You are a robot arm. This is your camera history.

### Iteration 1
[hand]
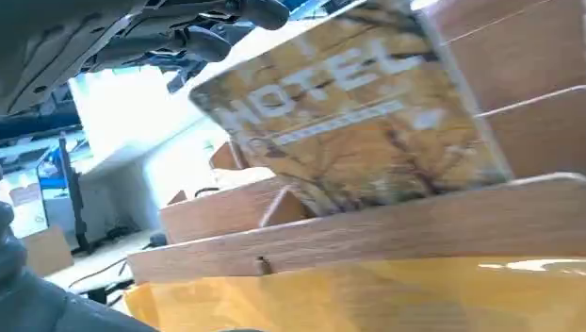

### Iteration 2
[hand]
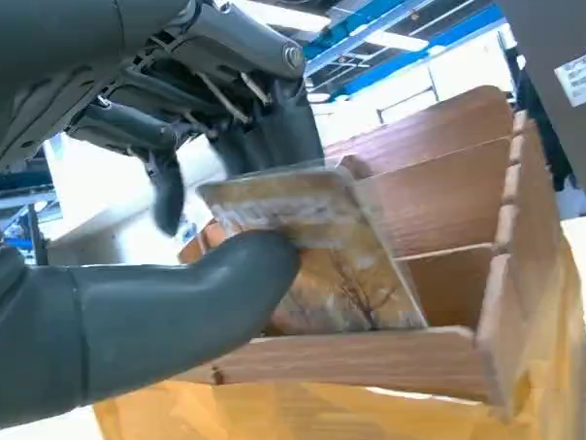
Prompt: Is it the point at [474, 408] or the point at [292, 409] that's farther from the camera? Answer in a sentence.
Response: Of the point at [474, 408] and the point at [292, 409], the one farther from the camera is the point at [292, 409].

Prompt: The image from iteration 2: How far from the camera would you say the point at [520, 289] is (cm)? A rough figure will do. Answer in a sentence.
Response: Looking through the camera, the point at [520, 289] is about 12 cm away.

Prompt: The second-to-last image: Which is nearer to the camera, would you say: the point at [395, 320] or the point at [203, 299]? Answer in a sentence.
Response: Of the point at [395, 320] and the point at [203, 299], the lower depth value goes to the point at [395, 320].

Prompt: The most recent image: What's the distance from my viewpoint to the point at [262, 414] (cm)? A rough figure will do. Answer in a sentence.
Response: The point at [262, 414] lies at roughly 15 cm from the camera.

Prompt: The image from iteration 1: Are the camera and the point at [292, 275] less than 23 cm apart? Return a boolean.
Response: true

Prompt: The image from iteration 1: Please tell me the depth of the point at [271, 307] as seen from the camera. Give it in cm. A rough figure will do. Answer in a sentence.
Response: The camera sees the point at [271, 307] at a depth of 15 cm.

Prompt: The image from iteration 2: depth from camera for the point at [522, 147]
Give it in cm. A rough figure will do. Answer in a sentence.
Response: The scene depth at the point at [522, 147] is 17 cm.

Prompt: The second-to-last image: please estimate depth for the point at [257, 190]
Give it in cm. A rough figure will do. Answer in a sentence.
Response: Looking through the camera, the point at [257, 190] is about 18 cm away.

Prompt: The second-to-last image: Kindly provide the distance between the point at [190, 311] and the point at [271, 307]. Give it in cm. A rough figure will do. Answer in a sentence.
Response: Taking depth into account, the point at [190, 311] and the point at [271, 307] are 5 cm apart.

